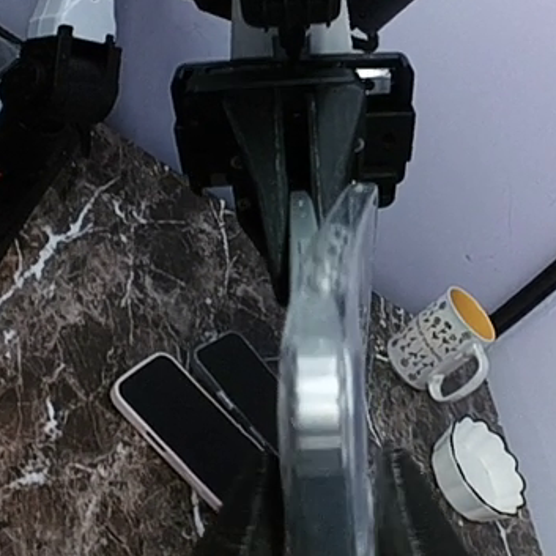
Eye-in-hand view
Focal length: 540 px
Which direction, left or right, aligns the end effector with the phone at (156, 394)?
left

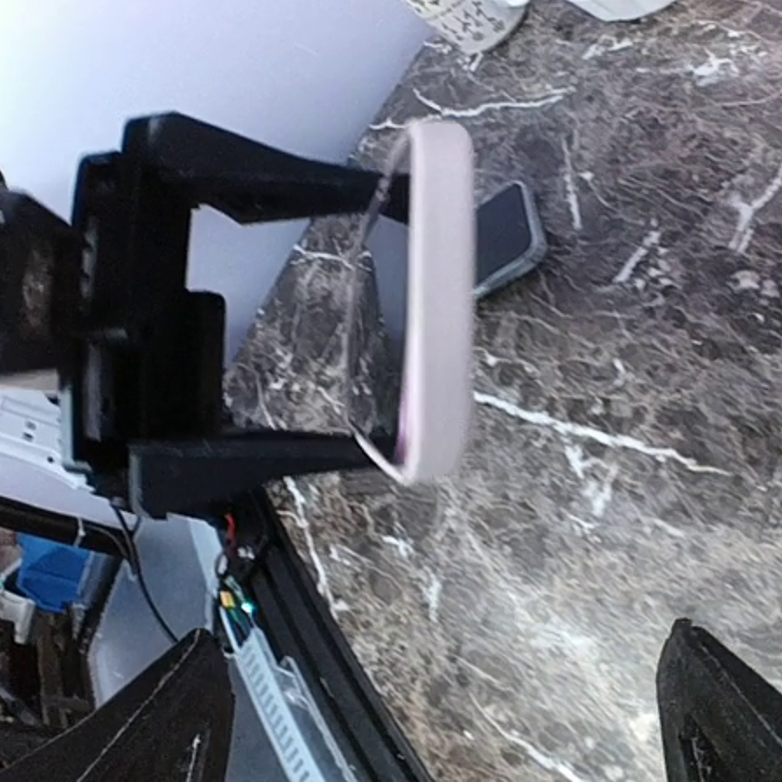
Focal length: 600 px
Which direction, left or right, aligns the end effector with the phone at (513, 247)?
right

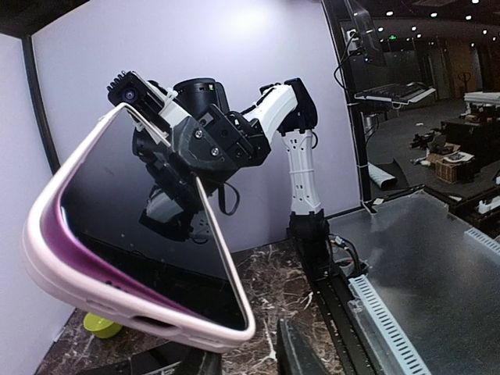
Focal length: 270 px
Which direction, left or right, aligns the end effector with the phone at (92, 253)?
left

